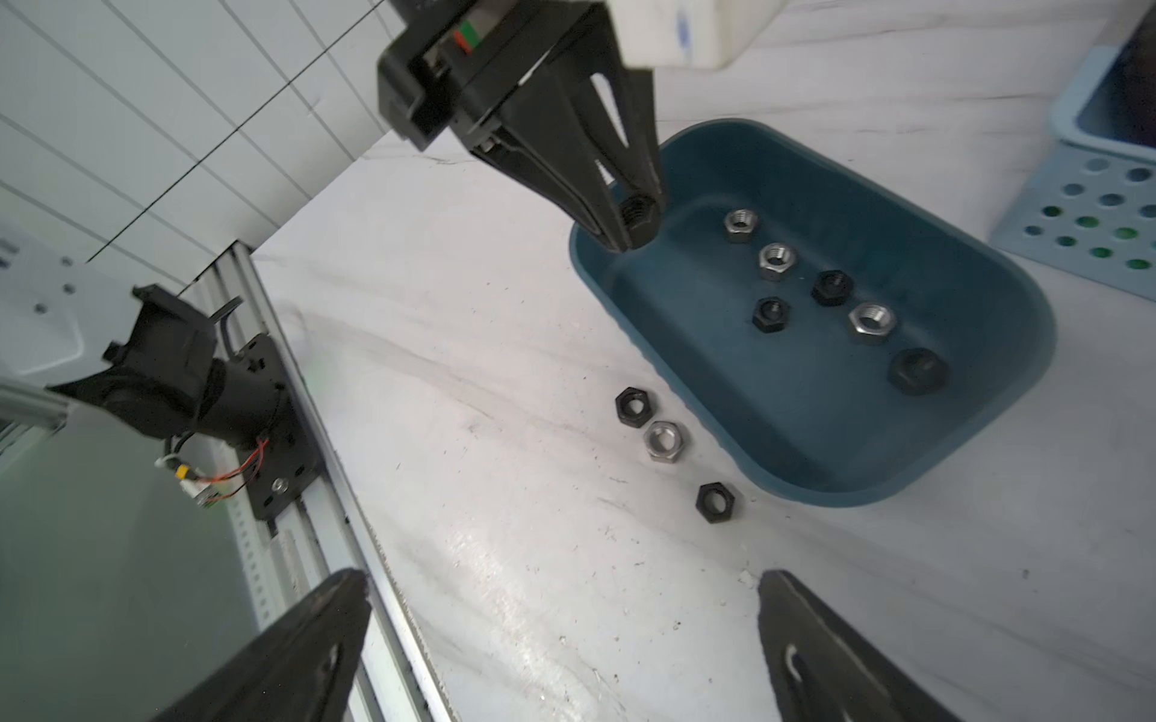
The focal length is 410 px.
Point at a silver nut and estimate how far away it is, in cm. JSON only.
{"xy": [873, 319], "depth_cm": 26.7}
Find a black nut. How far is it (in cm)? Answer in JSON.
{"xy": [632, 417], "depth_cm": 28.2}
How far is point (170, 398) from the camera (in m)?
0.31
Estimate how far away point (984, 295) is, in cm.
21.4
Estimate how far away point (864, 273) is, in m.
0.27
